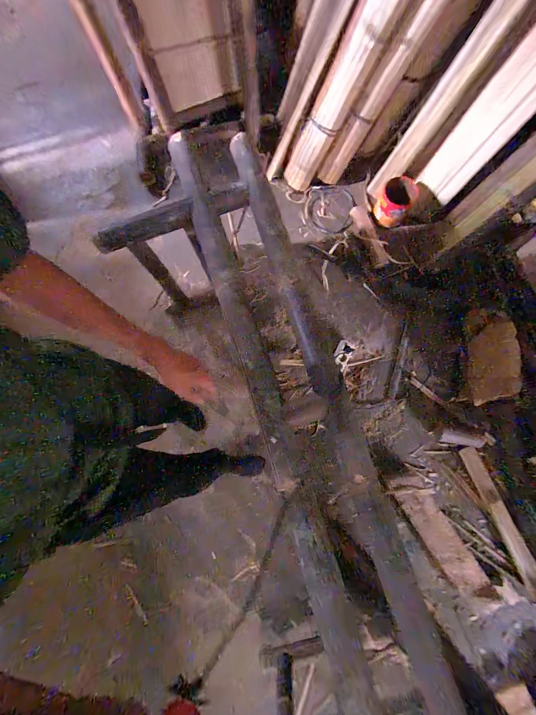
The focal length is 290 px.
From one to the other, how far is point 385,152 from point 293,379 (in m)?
1.049

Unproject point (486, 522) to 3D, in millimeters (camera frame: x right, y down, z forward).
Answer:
(838, 632, 1122)

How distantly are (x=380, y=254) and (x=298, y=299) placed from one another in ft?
1.336

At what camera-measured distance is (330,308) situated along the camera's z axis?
132.9 centimetres

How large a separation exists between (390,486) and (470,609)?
0.541m

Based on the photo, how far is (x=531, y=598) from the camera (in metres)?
1.040

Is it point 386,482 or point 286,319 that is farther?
point 286,319

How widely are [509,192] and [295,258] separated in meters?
0.784

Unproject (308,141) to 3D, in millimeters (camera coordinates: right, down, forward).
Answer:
(165, -887, 1201)

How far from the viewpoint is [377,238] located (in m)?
1.281

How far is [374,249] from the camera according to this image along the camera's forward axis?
1.290 metres

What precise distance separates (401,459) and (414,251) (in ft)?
2.792

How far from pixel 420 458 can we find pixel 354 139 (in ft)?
4.364

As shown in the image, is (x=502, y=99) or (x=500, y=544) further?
(x=500, y=544)

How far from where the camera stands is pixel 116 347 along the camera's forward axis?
848mm

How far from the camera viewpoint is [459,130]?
110.6 cm

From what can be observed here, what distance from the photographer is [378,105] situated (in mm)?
1090

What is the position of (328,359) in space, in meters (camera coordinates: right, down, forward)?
(0.254, 0.007, 1.235)

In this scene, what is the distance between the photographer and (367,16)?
34.68 inches

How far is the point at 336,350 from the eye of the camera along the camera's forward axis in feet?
4.034
